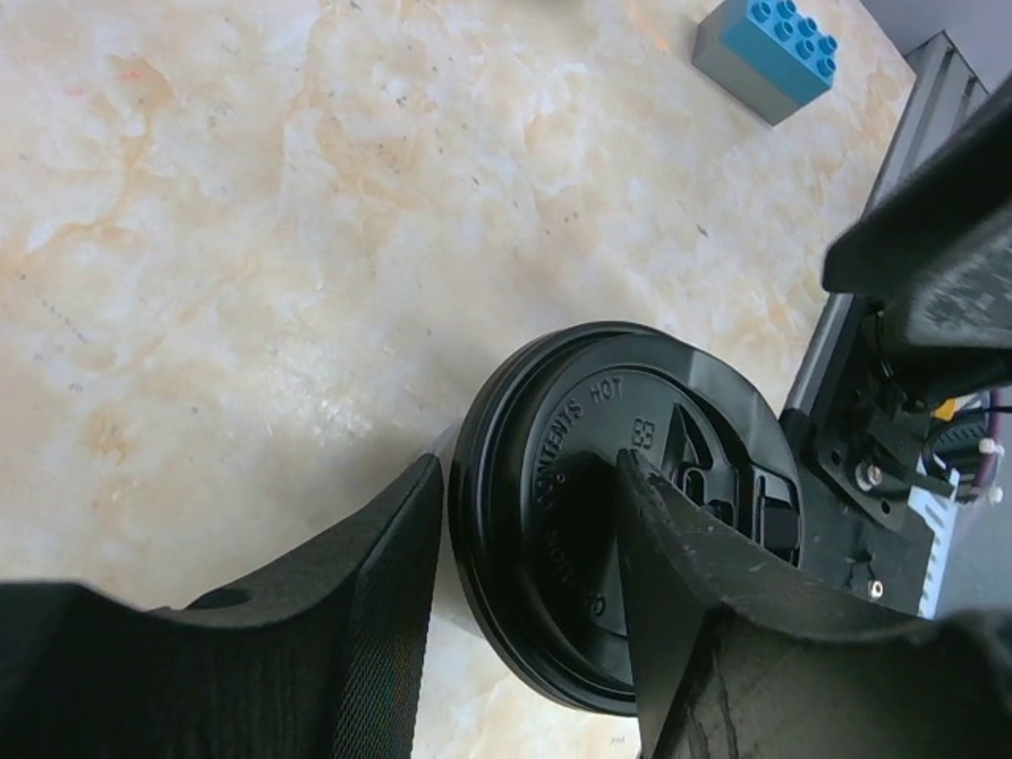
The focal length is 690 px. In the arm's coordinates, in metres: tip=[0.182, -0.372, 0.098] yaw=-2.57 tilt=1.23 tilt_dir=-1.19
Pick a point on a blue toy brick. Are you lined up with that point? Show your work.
Blue toy brick: pixel (774, 38)
Spot straight below the gripper: (526, 468)
Offset right in the picture ≈ 0.168 m
Offset up in the picture ≈ 0.240 m
Picture right, in the arm's axes = (cos(yaw), sin(yaw)) = (cos(-2.57), sin(-2.57)) = (-0.841, -0.541)
Picture up, in the arm's axes = (-sin(yaw), cos(yaw)) = (0.541, -0.841)
Move = offset right × picture right + offset up × picture up = 0.168 × (-0.841, -0.541) + 0.240 × (0.541, -0.841) = (-0.011, -0.293) m
New position = tip + move = (0.182, -0.372) + (-0.011, -0.293) = (0.171, -0.665) m
Distance to move = √((-0.011)² + (-0.293)²) = 0.293 m
Lined up (within 0.02 m)? 0.293 ≥ 0.02, so no
